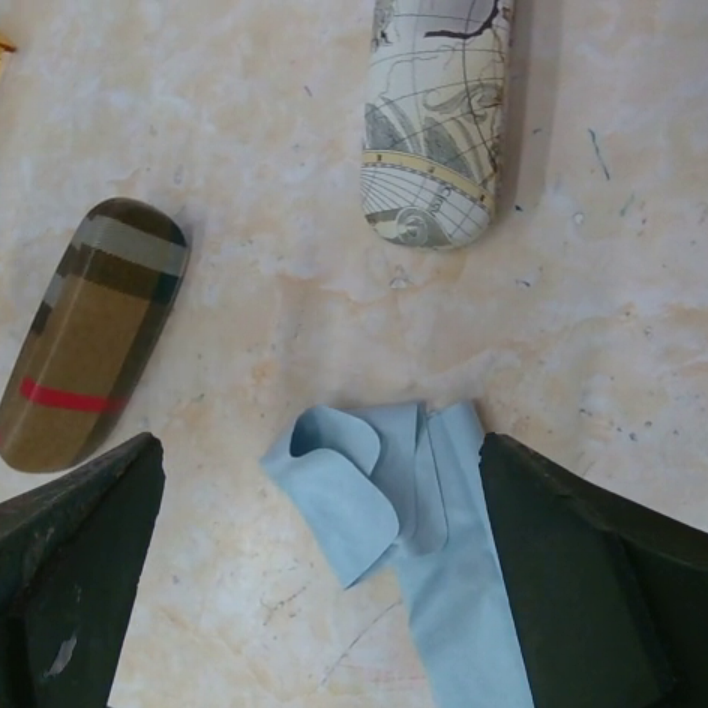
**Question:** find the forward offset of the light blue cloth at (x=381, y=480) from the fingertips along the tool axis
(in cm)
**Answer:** Close to 5.0 centimetres.

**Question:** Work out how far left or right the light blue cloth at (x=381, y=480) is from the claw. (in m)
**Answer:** That's 0.023 metres right.

